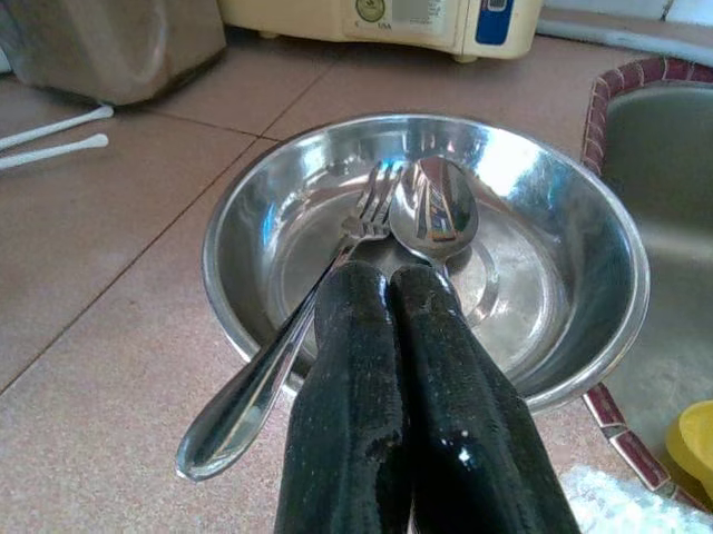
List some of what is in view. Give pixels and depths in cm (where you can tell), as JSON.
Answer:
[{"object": "spoon", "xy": [436, 214], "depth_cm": 19.4}, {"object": "fork", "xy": [337, 260]}]

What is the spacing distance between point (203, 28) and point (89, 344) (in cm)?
22.9

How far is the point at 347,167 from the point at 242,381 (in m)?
0.13

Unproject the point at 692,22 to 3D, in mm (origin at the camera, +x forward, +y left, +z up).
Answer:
(366, -272, 199)

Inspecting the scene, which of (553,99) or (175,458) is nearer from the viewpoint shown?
(175,458)

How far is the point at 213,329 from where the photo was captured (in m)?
0.18

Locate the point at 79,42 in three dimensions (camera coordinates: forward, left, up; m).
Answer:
(0.251, 0.158, 0.126)

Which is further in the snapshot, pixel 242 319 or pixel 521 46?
pixel 521 46

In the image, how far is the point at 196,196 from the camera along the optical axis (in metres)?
0.24

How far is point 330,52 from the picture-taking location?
0.34m

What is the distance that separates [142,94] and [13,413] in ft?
0.66

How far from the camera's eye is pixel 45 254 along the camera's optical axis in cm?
21.4

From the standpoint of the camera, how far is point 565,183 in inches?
7.66

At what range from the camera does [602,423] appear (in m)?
0.15

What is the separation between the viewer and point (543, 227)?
199 mm

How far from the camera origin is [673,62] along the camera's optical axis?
32.4cm

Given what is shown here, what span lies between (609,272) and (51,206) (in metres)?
0.27
